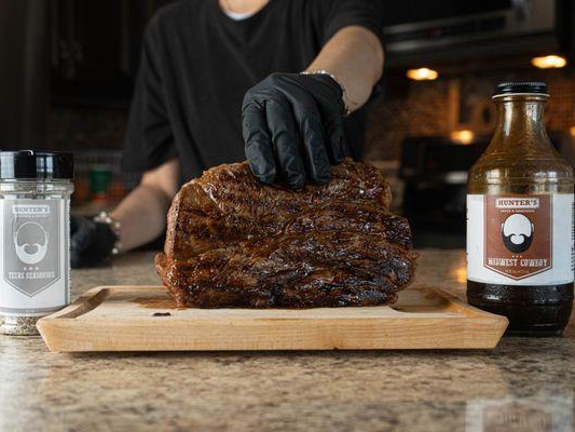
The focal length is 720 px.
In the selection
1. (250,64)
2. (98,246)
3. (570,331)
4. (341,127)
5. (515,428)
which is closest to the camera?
(515,428)

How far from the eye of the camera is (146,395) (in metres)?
0.60

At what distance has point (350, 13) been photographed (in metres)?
1.73

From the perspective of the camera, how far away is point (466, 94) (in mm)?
3788

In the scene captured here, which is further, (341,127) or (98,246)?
(98,246)

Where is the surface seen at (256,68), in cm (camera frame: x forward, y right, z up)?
(200, -9, 41)

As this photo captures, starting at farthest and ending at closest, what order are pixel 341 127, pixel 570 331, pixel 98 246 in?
pixel 98 246 > pixel 341 127 > pixel 570 331

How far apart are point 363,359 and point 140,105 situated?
165cm

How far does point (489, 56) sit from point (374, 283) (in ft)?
8.29

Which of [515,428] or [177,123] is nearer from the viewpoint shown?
[515,428]

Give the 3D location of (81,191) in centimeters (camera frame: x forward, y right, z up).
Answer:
(411, -118, 14)

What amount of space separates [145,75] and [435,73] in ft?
6.32

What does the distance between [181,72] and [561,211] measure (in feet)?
5.02

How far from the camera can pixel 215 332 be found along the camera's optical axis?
73cm

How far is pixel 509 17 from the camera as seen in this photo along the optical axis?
303 cm

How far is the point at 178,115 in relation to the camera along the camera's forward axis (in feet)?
6.98

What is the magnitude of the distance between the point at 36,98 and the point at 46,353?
280 cm

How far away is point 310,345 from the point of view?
28.9 inches

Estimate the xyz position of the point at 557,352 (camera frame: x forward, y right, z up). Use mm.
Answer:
(753, 283, -143)

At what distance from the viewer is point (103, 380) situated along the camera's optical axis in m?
0.64

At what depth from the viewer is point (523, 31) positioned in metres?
3.00

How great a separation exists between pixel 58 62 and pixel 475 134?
2.19 metres

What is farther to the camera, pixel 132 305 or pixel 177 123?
pixel 177 123
